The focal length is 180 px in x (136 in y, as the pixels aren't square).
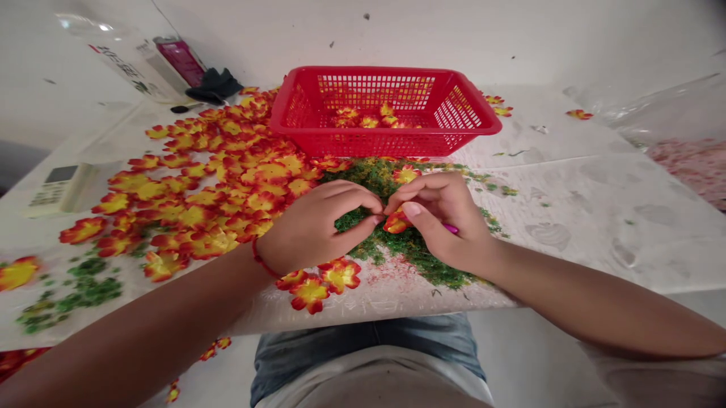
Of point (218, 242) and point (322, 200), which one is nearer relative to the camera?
point (322, 200)

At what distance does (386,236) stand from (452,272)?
107mm

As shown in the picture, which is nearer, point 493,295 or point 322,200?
point 322,200

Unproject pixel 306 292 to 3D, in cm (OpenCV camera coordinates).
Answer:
(-6.7, 15.1, 22.6)

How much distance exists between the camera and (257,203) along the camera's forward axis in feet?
0.84

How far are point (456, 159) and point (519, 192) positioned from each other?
13.6 cm

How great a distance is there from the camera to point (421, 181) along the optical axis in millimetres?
162

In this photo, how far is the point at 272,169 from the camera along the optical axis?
0.896ft

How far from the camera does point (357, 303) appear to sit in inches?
8.67

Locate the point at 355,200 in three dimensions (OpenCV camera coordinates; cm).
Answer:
(-0.4, -0.2, 17.4)

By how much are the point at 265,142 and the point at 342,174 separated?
152 millimetres

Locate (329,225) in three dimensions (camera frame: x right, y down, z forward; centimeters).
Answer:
(-2.8, 2.8, 16.7)

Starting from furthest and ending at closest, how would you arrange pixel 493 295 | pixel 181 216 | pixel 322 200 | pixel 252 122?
pixel 252 122 > pixel 181 216 > pixel 493 295 > pixel 322 200

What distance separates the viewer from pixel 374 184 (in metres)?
0.30

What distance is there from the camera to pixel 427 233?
16.0 cm

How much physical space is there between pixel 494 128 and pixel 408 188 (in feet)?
0.72

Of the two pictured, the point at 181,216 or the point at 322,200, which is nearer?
the point at 322,200

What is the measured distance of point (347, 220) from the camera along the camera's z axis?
0.636ft

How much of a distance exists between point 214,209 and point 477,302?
1.321ft

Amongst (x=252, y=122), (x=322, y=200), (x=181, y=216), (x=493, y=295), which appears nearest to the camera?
(x=322, y=200)

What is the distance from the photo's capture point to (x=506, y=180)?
33.5cm

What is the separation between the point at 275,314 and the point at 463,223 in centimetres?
25.2

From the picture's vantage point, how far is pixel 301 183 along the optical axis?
10.92 inches
